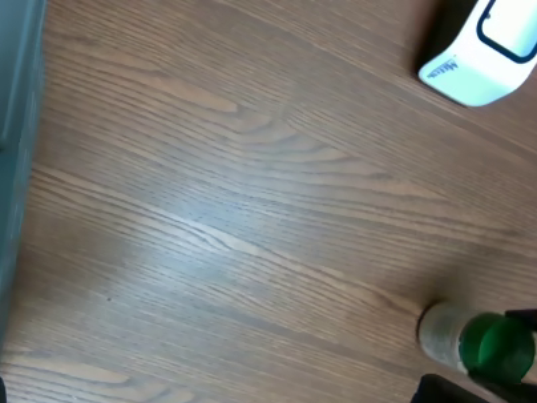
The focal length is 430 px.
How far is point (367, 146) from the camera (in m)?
0.46
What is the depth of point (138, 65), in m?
0.40
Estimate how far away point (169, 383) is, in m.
0.42
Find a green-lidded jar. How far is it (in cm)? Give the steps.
Location: (477, 341)
Edge pixels: (469, 371), (484, 313)
Size in pixels = sqrt((484 - 469)**2 + (371 - 313)**2) = 60 px
True size ~ 5.7 cm
Depth = focal length * true size / size in pixels = 430 * 5.7 / 60 = 40.9 cm
